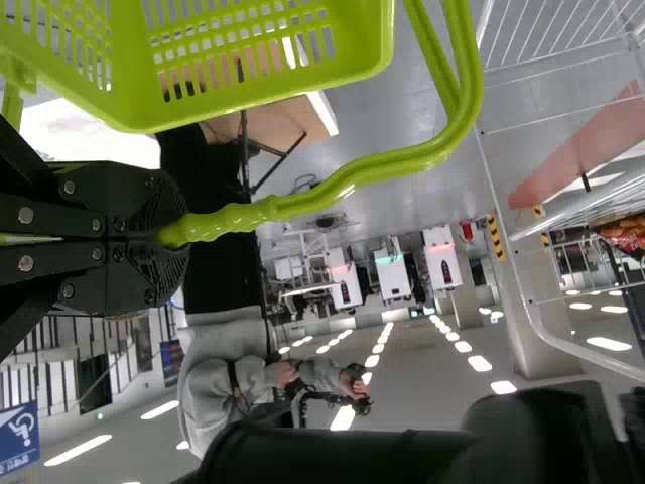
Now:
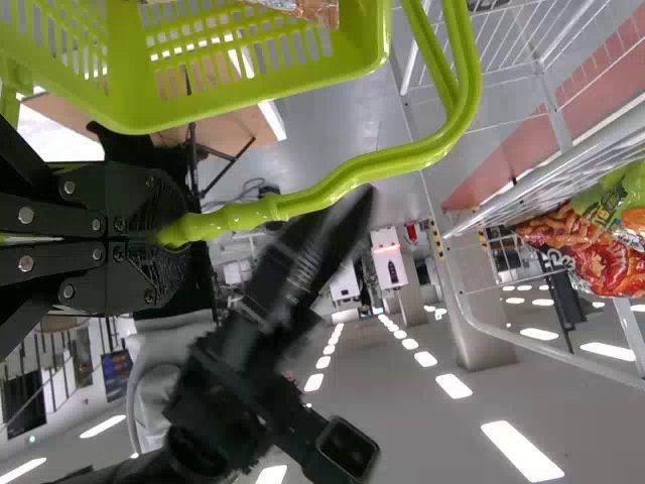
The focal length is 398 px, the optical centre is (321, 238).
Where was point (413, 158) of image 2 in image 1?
moved
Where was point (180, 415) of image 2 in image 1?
moved
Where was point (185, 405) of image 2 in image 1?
moved
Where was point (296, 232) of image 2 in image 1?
moved
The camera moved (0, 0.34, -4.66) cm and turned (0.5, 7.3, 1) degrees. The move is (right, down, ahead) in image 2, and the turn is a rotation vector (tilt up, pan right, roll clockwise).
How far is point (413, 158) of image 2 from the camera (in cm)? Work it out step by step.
In image 1: it moved, so can't triangulate
Depth ~ 18.8 cm
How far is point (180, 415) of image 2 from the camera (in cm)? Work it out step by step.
In image 1: it moved, so can't triangulate
Depth ~ 28.9 cm
